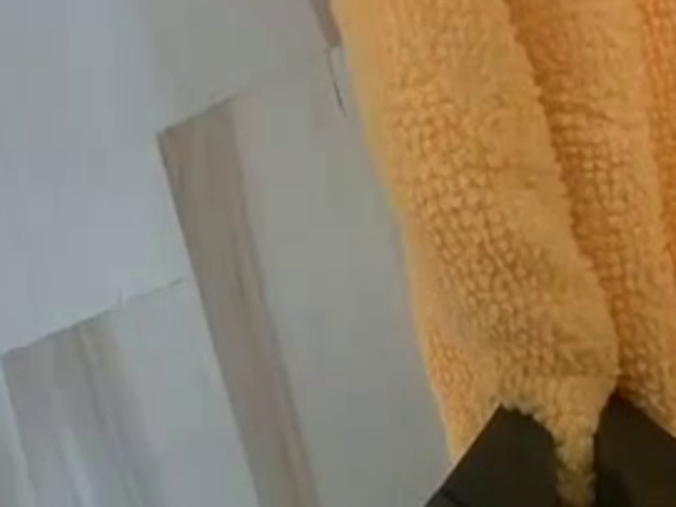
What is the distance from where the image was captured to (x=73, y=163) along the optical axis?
0.486ft

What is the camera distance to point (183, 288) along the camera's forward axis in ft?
0.451

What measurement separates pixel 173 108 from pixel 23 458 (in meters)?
0.065

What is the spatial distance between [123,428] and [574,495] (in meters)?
0.082

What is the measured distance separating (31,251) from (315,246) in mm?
54

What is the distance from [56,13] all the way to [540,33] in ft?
0.288

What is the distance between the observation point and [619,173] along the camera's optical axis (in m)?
0.106

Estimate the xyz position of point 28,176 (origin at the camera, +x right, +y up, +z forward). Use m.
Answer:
(-0.053, 0.013, 0.152)

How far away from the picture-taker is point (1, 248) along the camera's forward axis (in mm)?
154

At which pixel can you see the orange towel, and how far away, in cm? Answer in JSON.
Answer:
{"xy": [547, 363], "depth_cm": 9.7}

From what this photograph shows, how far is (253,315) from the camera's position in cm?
13.2

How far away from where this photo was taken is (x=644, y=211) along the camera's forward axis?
0.344 ft

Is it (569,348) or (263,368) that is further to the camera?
(263,368)

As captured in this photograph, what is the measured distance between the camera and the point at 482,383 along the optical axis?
10.0 centimetres

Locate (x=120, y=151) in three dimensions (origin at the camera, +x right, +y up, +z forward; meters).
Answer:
(-0.036, 0.017, 0.144)

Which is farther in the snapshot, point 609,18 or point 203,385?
point 203,385

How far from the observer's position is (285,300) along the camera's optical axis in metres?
0.130

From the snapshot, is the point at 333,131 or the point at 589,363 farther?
the point at 333,131
